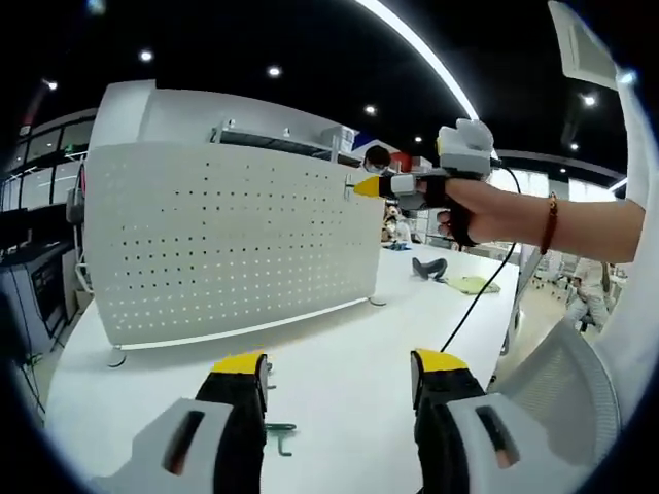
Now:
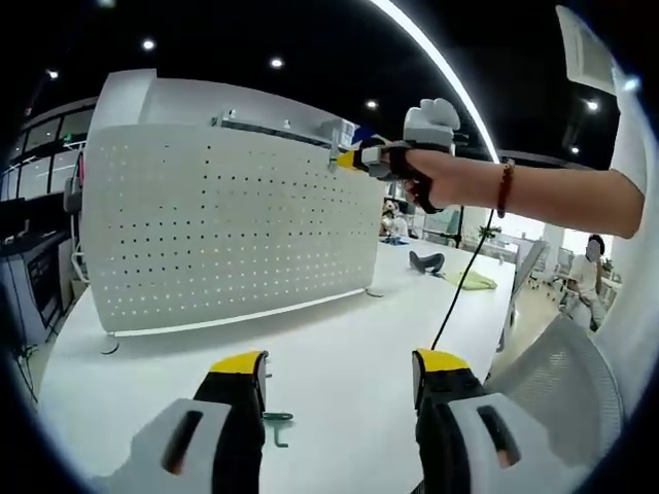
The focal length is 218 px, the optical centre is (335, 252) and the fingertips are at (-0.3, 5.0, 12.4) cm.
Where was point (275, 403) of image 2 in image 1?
[279, 413]
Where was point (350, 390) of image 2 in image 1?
[352, 399]
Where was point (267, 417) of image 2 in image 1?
[270, 427]
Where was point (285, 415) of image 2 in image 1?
[288, 425]
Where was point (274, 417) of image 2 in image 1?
[277, 427]
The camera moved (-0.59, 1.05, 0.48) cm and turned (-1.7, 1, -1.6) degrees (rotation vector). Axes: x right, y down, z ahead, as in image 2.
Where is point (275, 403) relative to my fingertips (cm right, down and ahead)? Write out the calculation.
Same point in image 1: (279, 413)
Lens distortion: too large to triangulate
Depth by eye: about 22.7 cm
Right of the camera: about -7.8 cm
Down from the camera: about 19.7 cm
From the fingertips = (right, down, depth) - fingertips = (-7.8, 19.7, 22.7) - (-0.3, 5.0, 12.4) = (-7.5, 14.7, 10.3) cm
Between the fingers? no
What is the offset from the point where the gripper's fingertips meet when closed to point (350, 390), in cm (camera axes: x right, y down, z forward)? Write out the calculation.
Same point in image 1: (352, 399)
Lens distortion: too large to triangulate
Depth by eye: about 26.8 cm
Right of the camera: about 2.2 cm
Down from the camera: about 19.9 cm
From the fingertips = (right, down, depth) - fingertips = (2.2, 19.9, 26.8) - (-0.3, 5.0, 12.4) = (2.5, 14.9, 14.4) cm
Between the fingers? no
